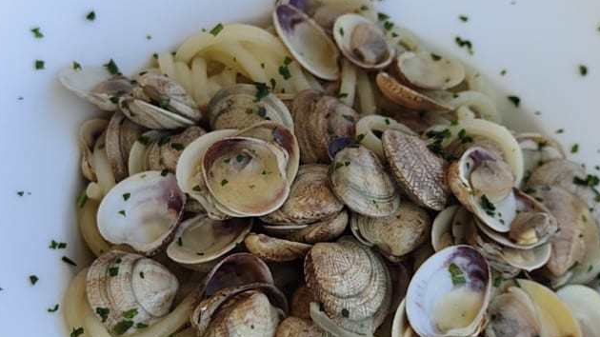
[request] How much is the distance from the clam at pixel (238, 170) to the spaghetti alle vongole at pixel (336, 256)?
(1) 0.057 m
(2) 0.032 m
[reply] 2
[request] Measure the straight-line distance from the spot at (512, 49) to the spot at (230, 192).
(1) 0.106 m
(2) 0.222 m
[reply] 1
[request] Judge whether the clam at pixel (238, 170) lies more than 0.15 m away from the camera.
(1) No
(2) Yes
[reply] 2
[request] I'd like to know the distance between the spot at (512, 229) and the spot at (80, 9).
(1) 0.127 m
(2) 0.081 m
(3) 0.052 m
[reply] 1
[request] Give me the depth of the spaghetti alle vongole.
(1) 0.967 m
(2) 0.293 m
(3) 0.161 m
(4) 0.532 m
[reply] 2
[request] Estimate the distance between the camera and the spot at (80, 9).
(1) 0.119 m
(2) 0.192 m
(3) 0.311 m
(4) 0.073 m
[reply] 3
